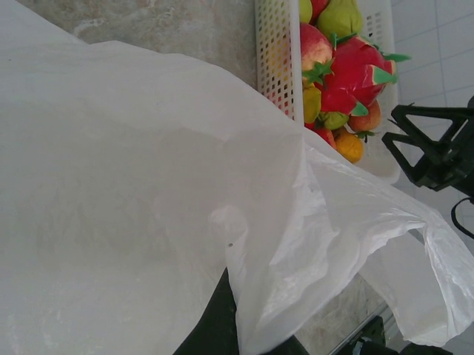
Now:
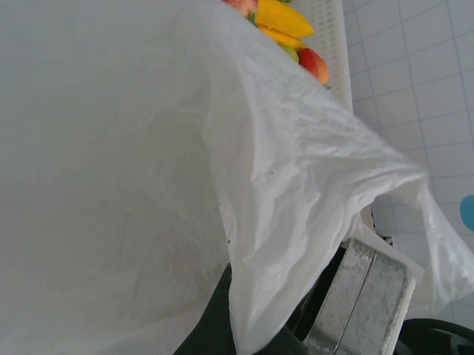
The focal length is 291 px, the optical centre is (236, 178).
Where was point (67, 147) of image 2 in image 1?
[133, 170]
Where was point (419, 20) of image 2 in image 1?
[459, 60]
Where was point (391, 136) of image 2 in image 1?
hidden
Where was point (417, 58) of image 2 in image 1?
[454, 96]
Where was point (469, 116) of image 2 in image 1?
out of view
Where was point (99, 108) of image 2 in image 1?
[164, 134]
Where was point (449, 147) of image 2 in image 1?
out of view
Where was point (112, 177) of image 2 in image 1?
[171, 201]
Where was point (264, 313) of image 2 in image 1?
on the gripper
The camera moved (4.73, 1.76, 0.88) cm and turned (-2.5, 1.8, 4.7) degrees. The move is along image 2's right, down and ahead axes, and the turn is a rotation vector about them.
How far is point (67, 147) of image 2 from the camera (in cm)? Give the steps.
In image 1: (133, 170)
Lens distortion: small
Without the rotation = (133, 170) rotated by (2.5, -1.8, -4.7) degrees = (122, 166)
Shift in x = 122 - 67 = 55 px
Pixels from centre = 122 - 236 = -114 px
Depth = (focal length · move right - pixels from centre · move ahead) / shift = (291 · 4.73 - (-114) · 0.88) / 55 = (1376.43 - (-100.32)) / 55 = 1476.75 / 55 = 26.9 cm
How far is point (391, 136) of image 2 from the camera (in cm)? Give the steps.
In image 1: hidden, so can't triangulate
Depth by eye ≈ 70.0 cm
